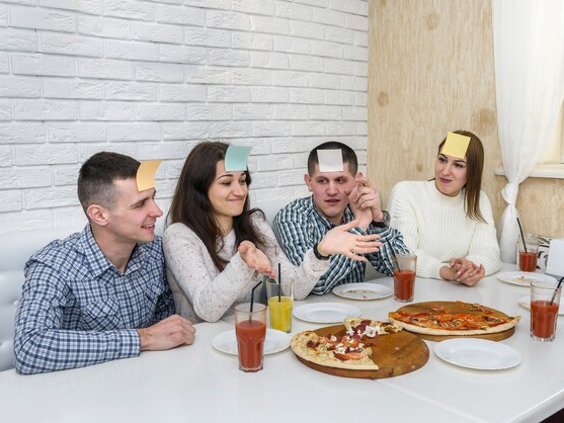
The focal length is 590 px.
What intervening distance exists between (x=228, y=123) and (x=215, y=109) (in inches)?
4.0

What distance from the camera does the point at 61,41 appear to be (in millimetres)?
2288

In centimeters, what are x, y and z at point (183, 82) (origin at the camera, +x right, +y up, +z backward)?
(-44, 58, -267)

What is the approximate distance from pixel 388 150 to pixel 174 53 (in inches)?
57.0

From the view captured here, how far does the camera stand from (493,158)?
2997mm

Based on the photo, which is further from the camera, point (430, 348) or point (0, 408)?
point (430, 348)

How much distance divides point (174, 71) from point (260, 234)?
915mm

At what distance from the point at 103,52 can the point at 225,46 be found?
0.62 m

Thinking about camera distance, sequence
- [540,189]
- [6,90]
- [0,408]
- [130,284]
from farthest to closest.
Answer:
[540,189] → [6,90] → [130,284] → [0,408]

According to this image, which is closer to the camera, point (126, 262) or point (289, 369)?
point (289, 369)

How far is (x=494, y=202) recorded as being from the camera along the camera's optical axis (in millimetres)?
3016

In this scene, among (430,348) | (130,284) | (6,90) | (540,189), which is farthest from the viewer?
(540,189)

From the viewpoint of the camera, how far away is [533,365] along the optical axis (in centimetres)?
143

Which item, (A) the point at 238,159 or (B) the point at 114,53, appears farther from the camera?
(B) the point at 114,53

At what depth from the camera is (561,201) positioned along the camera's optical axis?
2769 mm

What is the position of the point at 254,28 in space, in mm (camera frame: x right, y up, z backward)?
(-135, 904, -2918)

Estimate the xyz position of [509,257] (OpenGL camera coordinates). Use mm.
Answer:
(1103, -223, -2828)

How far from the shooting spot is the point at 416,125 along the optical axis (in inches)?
131

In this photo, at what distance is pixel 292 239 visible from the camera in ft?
7.55

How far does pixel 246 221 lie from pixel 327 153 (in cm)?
42

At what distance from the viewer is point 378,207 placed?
7.72 feet

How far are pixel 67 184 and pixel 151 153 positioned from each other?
1.30 feet

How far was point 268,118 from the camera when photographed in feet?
9.96
